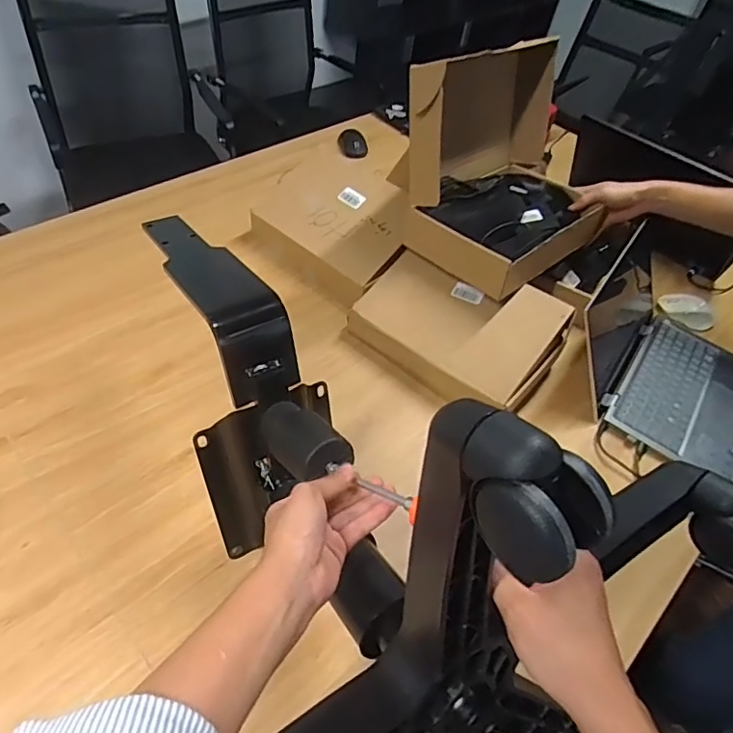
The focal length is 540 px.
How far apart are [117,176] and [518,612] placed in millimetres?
2330

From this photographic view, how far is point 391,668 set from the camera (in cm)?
38.7

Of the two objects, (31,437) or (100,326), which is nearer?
(31,437)

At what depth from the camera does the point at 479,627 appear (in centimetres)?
38.5

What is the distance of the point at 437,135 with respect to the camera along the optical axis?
0.795 metres

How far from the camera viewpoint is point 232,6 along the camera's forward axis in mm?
2145

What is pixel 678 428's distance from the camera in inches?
35.09

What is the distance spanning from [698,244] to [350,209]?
2.491 feet

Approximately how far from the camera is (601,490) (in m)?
0.236

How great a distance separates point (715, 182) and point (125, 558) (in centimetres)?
114.2

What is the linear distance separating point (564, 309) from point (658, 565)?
1.272 feet

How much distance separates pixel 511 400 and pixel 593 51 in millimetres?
2057

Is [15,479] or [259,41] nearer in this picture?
[15,479]

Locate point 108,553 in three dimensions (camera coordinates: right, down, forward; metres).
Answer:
(-0.324, 0.234, 0.671)

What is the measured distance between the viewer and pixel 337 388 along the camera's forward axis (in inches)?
35.66

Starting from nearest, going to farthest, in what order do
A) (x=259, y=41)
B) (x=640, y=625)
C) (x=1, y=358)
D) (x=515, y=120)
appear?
(x=640, y=625), (x=1, y=358), (x=515, y=120), (x=259, y=41)

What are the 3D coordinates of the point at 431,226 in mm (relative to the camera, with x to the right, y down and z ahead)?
(112, -244, 947)

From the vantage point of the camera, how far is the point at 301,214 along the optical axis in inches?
41.07

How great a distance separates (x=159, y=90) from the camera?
1987 mm

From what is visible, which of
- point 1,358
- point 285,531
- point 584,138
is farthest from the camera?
point 584,138

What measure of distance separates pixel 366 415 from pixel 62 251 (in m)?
0.697

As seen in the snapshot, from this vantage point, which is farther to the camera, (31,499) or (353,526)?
(31,499)

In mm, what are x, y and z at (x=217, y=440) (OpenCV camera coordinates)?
(-162, 80, 582)
